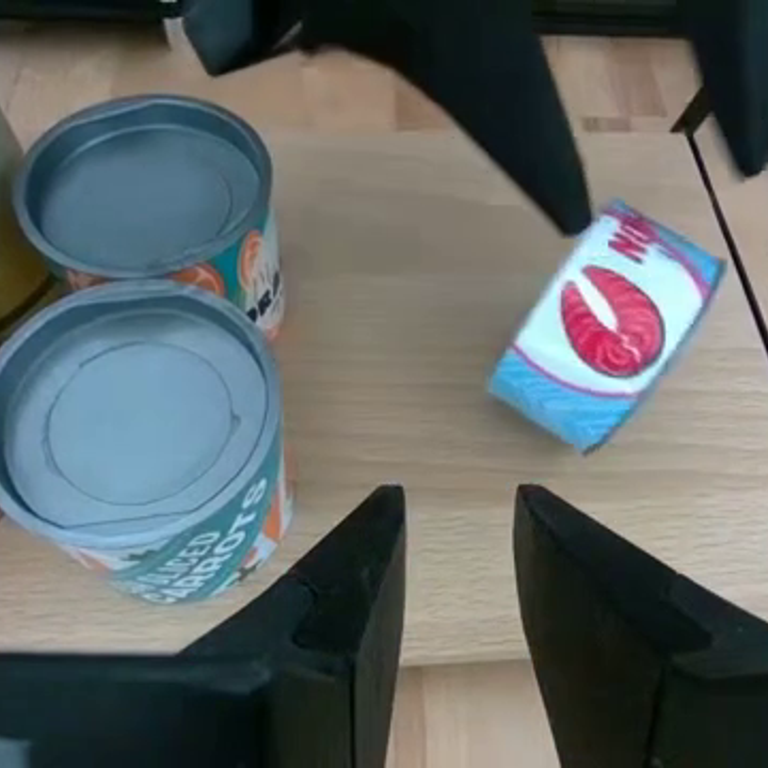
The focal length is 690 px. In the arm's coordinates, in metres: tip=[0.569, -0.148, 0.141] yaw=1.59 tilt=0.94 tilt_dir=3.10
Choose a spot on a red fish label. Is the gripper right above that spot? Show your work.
Red fish label: at (611, 331)
Going straight down, the gripper lands at: (404, 649)
Offset right in the picture ≈ 0.044 m
Offset up in the picture ≈ 0.057 m
Picture right, in the arm's axes = (cos(yaw), sin(yaw)) = (cos(1.59), sin(1.59)) = (-0.019, 1.000)
Picture up, in the arm's axes = (-sin(yaw), cos(yaw)) = (-1.000, -0.019)
Move = offset right * picture right + offset up * picture up = 0.044 * (-0.019, 1.000) + 0.057 * (-1.000, -0.019) = (-0.058, 0.043) m
New position = tip + move = (0.569, -0.148) + (-0.058, 0.043) = (0.511, -0.105) m
Distance to move = sqrt((-0.058)^2 + 0.043^2) = 0.072 m
Lined up (within 0.02 m)? 0.072 >= 0.02, so no
